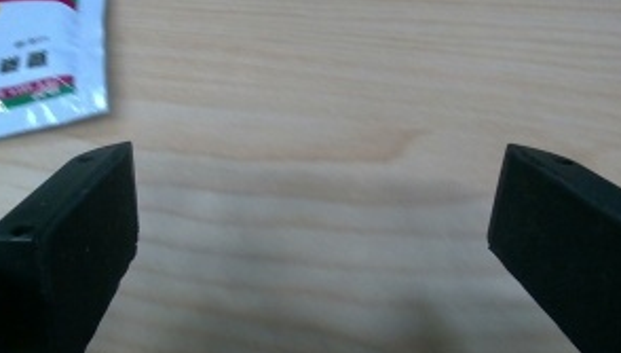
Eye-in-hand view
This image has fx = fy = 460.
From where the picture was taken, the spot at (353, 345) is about 11.6 cm away.
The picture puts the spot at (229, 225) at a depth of 12.9 cm.
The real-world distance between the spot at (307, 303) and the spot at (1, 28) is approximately 14.0 cm.
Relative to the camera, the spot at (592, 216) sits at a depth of 7.5 cm.
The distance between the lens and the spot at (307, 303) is 12.0 cm.
